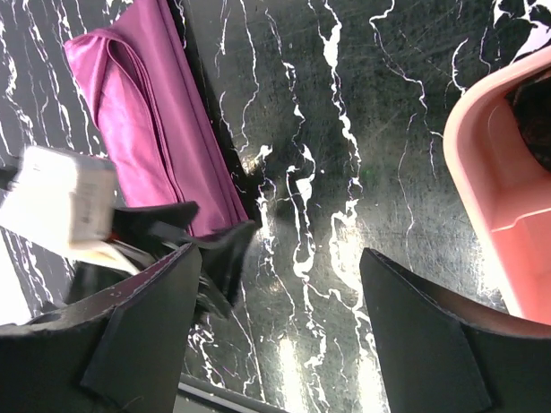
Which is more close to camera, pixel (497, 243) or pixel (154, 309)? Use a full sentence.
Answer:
From the camera's viewpoint, the closer of pixel (497, 243) and pixel (154, 309) is pixel (154, 309).
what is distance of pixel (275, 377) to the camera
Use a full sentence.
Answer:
From the lens, pixel (275, 377) is about 38.2 centimeters away.
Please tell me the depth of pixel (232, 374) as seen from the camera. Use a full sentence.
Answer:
Looking through the camera, pixel (232, 374) is about 42.3 centimeters away.
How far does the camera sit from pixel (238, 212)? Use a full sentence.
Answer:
From the lens, pixel (238, 212) is about 33.7 centimeters away.
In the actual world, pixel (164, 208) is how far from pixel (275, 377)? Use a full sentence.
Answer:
Pixel (164, 208) and pixel (275, 377) are 22.6 centimeters apart.
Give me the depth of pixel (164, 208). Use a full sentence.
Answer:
Pixel (164, 208) is at a depth of 29.4 centimeters.
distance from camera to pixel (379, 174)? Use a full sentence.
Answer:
The depth at pixel (379, 174) is 25.9 centimeters.
